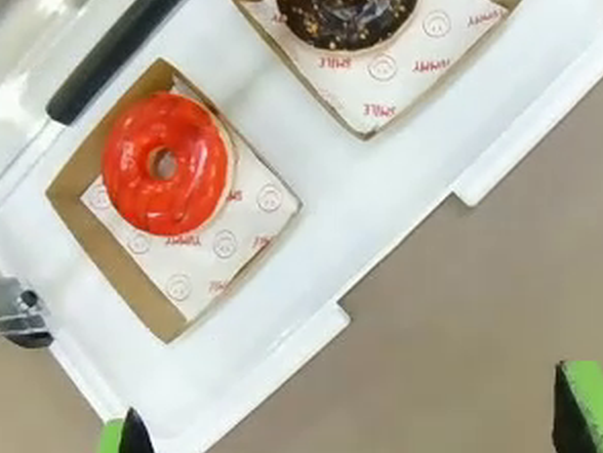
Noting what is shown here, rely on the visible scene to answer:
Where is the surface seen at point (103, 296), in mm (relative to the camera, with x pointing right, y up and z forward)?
(-139, -50, 511)

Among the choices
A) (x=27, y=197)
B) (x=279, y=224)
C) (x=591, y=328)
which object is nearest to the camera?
(x=591, y=328)

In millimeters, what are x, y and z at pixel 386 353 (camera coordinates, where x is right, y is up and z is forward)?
(54, -81, 468)

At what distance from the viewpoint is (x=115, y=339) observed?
506 mm

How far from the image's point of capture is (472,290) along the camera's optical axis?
1.488ft

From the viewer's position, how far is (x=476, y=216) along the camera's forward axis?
452 millimetres

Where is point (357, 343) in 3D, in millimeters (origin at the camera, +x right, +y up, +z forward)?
(36, -75, 472)

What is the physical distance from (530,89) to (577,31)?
46mm

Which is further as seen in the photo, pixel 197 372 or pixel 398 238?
pixel 197 372

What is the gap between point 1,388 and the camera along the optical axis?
0.548m

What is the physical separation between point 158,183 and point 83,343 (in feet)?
0.438

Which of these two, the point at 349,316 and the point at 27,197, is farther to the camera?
the point at 27,197

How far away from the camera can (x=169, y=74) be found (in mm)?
481

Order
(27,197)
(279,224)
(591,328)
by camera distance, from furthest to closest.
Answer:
1. (27,197)
2. (279,224)
3. (591,328)

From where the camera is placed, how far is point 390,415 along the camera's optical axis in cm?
46.7

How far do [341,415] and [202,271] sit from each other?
0.435ft

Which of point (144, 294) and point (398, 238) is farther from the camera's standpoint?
point (144, 294)

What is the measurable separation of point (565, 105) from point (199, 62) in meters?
0.242

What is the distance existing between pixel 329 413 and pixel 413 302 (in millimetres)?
92

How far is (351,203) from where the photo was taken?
0.468 metres

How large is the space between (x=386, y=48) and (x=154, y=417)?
28.9 centimetres

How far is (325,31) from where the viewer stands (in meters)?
0.443

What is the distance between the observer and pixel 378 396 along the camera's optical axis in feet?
1.538
